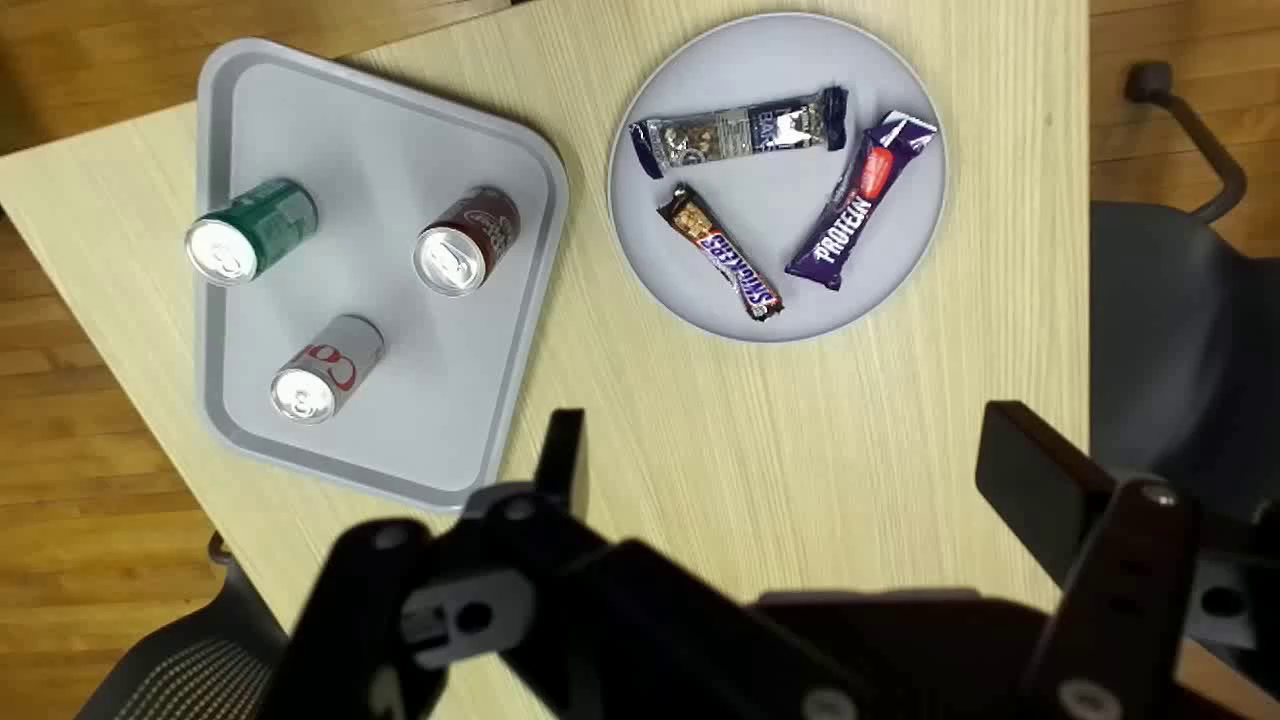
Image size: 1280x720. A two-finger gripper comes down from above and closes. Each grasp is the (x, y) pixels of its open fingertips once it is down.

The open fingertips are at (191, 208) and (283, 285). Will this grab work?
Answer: Yes

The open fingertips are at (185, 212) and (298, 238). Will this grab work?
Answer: Yes

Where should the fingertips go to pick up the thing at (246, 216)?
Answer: [[210, 196], [276, 280]]

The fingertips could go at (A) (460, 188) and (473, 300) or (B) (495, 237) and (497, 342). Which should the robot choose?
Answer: A

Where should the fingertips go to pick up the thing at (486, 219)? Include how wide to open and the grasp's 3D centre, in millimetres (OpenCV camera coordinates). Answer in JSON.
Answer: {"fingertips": [[422, 211], [502, 281]], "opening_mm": 77, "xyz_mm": [-139, -79, 553]}

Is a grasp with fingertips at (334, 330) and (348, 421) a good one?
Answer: Yes

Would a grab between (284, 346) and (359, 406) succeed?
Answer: Yes

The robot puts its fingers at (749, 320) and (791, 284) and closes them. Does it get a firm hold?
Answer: No

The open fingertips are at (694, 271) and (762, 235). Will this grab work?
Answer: Yes

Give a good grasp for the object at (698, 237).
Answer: [[702, 267], [747, 232]]

